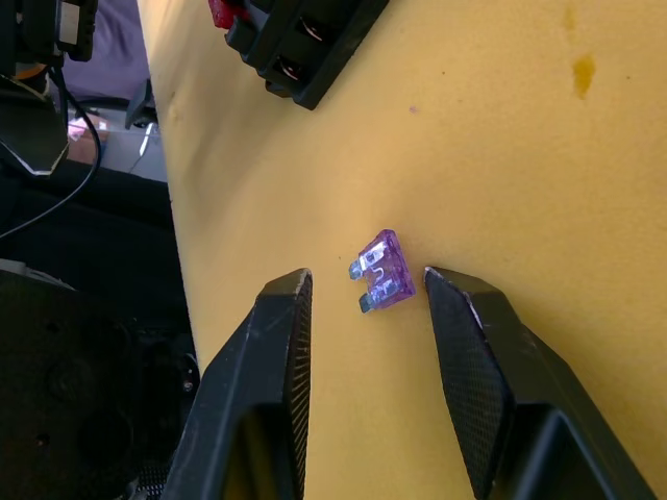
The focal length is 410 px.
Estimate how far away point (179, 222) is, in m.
0.246
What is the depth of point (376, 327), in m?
0.112
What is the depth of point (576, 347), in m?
0.073
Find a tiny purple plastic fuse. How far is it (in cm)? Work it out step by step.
Position in the image: (383, 284)
Endpoints: (370, 244), (390, 305)
Size in pixels = sqrt((390 - 370)^2 + (305 - 244)^2) = 64 px
Actual size ≈ 1.7 cm
Distance from the camera = focal length * actual size / size in pixels = 410 * 1.7 / 64 = 10.9 cm
